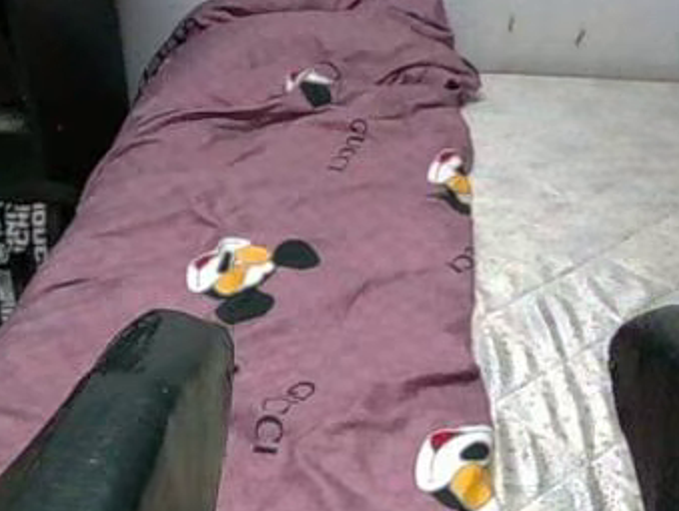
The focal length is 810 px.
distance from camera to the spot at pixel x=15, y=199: 1171 millimetres
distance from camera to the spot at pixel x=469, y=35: 1380 millimetres
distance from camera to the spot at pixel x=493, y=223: 949 millimetres
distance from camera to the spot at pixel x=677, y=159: 1103 millimetres
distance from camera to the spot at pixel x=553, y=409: 681 millimetres
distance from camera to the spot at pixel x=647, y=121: 1221 millimetres
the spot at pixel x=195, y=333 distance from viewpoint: 91 millimetres
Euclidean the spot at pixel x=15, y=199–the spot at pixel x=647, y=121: 928 millimetres
